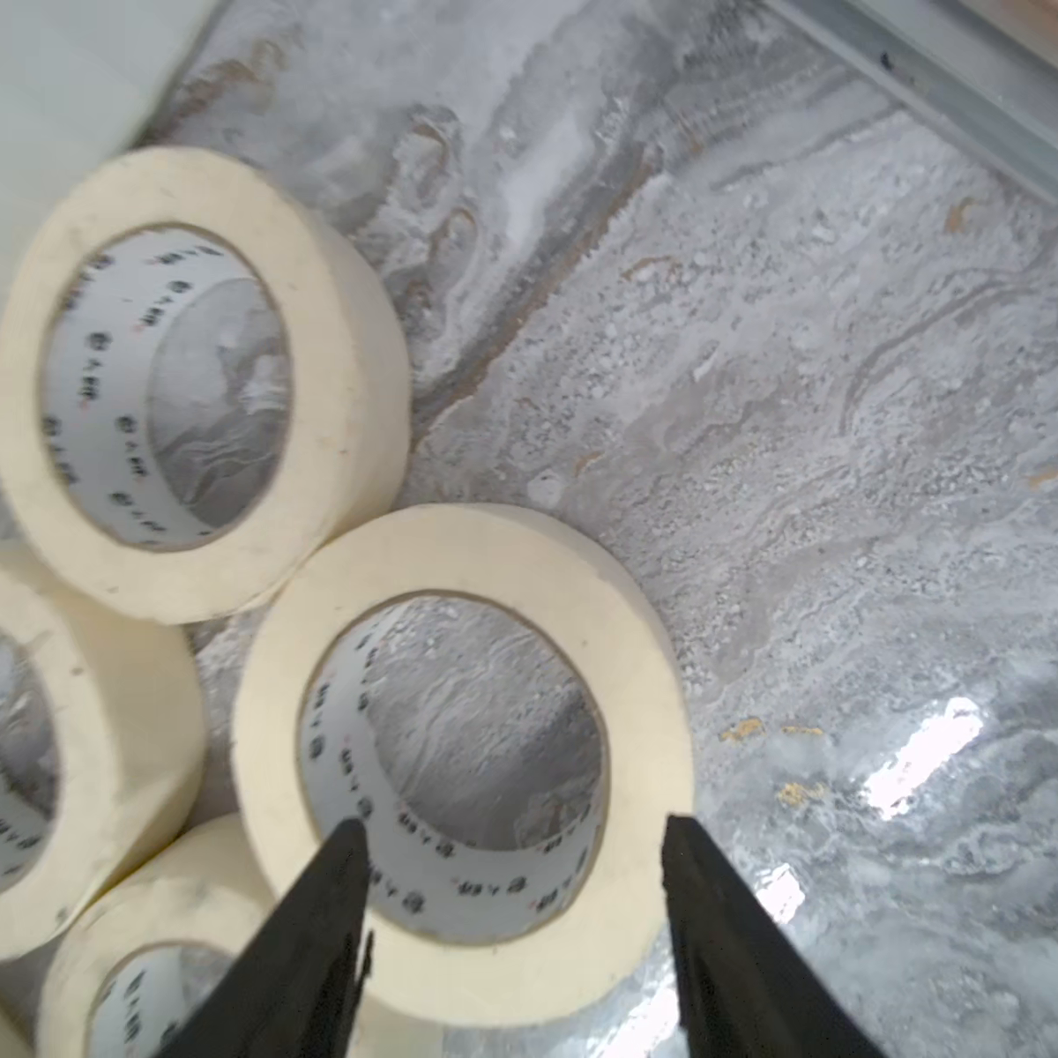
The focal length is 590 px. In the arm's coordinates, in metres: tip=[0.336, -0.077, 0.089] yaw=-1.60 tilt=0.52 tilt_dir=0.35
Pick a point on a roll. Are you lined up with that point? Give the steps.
Roll: at (463, 558)
Where the gripper would land: (581, 712)
Gap right in the picture ~ -0.022 m
Gap up in the picture ~ 0.042 m
Picture right, in the arm's axes = (cos(yaw), sin(yaw)) = (cos(-1.60), sin(-1.60)) = (-0.029, -1.000)
Picture up, in the arm's axes = (-sin(yaw), cos(yaw)) = (1.000, -0.029)
Move = gap right * picture right + gap up * picture up = -0.022 * (-0.029, -1.000) + 0.042 * (1.000, -0.029) = (0.043, 0.021) m
Target = tip + move = (0.336, -0.077) + (0.043, 0.021) = (0.379, -0.056) m
Length of the move = sqrt(0.043**2 + 0.021**2) = 0.048 m
Lined up (within 0.02 m)? 0.048 >= 0.02, so no
